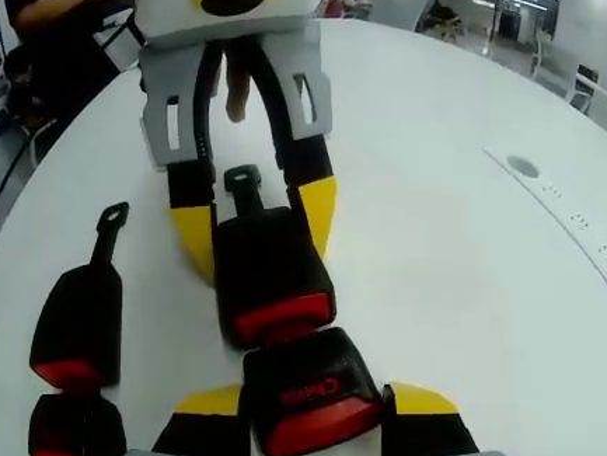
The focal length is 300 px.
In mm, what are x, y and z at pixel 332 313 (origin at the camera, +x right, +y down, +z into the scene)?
(13, 37, 126)

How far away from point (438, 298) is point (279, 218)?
0.098 meters

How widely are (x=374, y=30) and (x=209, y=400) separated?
120.9 cm

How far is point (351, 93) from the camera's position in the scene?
1.239 feet

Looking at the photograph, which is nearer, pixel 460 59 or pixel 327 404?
pixel 327 404

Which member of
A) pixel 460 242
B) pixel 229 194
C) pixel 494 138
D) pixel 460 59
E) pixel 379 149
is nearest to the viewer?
pixel 460 242

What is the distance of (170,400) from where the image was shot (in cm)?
11.2

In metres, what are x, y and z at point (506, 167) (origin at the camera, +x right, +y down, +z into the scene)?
(0.206, -0.068, 0.248)

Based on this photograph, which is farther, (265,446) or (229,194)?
(229,194)

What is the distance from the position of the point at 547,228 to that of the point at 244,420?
257mm

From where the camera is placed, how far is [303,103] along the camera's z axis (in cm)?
14.8

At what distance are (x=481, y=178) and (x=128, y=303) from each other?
0.293 metres

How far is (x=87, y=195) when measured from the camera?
24.5 centimetres

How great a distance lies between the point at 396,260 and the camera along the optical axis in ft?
0.553

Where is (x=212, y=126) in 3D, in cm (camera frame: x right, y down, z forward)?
(-10.4, -11.9, 32.0)

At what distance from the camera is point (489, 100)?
0.394m

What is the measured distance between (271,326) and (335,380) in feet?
0.119

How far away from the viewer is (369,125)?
0.989 ft

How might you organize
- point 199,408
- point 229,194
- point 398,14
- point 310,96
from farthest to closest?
point 398,14, point 229,194, point 310,96, point 199,408

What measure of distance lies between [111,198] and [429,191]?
27.7cm

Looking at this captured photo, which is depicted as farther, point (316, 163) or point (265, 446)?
point (316, 163)

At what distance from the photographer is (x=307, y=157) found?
150 millimetres

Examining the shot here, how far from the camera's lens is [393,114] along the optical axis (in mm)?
325
